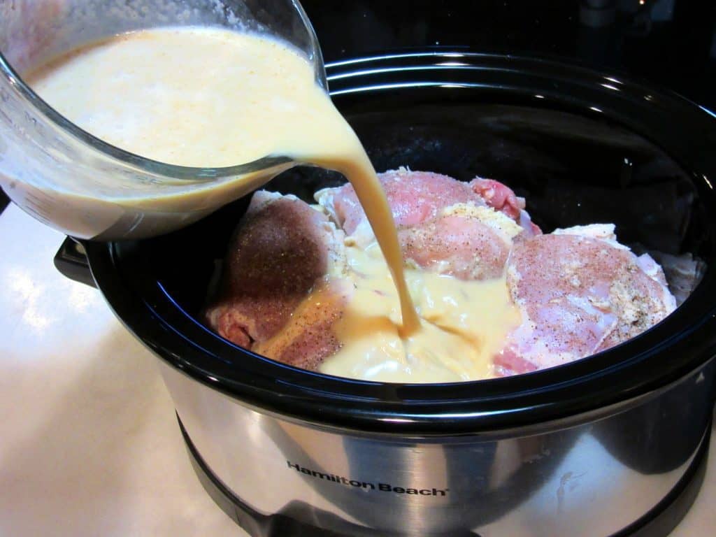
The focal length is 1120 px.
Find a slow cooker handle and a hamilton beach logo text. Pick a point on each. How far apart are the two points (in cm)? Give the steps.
Slow cooker handle: pixel (73, 262), depth ≈ 63.2 cm
Hamilton beach logo text: pixel (366, 483), depth ≈ 55.4 cm
Difference across the image ≈ 19.8 cm
Depth difference = 63.2 - 55.4 = 7.8 cm
Total distance = √(difference across the image² + depth difference²) = √(19.8² + 7.8²) = 21.3 cm
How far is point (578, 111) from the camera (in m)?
0.686
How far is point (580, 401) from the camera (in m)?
0.494
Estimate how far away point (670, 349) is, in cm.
51.2
